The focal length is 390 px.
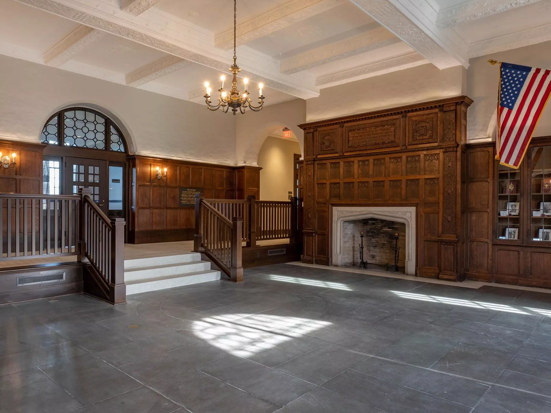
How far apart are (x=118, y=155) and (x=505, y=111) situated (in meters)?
8.46

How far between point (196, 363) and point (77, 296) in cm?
328

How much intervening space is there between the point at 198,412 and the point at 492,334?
3.38 meters

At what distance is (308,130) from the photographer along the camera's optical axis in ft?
31.7

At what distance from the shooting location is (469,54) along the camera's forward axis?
7.49 meters

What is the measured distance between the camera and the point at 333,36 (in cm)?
724

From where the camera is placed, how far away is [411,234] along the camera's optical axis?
7.95 metres

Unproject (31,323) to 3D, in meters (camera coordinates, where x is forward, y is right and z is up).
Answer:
(4.41, -2.76, -1.33)

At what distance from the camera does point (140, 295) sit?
5.94 m

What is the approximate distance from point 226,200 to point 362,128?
3.37 m

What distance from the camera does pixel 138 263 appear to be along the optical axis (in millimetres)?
6888

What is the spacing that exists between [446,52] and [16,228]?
725cm

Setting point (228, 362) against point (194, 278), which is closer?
point (228, 362)

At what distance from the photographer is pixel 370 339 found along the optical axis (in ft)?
13.3

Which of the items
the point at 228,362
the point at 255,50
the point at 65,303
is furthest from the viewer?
the point at 255,50

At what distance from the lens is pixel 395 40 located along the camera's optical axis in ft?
22.6

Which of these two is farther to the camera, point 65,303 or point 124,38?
point 124,38

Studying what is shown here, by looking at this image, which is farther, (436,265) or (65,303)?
(436,265)

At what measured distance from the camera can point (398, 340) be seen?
13.2 feet

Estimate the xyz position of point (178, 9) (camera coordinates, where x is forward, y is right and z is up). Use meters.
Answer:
(6.22, -1.53, 3.12)

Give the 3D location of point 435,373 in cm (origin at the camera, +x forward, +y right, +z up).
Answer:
(323, 133, -139)

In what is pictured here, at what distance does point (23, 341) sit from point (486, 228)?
7.38 meters

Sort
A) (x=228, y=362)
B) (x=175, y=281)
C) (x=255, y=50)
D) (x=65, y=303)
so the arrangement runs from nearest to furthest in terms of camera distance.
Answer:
(x=228, y=362), (x=65, y=303), (x=175, y=281), (x=255, y=50)
